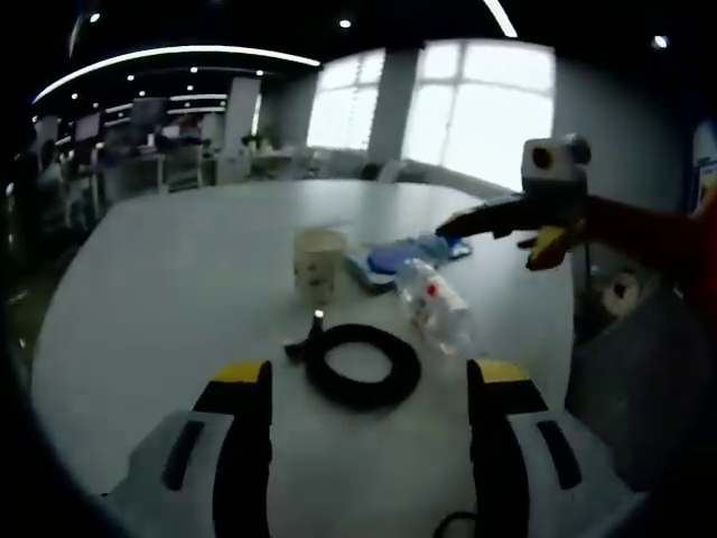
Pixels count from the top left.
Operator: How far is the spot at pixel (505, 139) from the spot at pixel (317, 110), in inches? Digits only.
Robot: 138.8
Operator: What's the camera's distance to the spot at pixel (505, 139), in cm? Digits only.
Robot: 189.4
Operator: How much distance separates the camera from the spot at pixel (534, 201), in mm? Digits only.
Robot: 215
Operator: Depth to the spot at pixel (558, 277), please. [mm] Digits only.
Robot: 543
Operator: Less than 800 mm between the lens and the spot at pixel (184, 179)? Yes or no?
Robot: No.
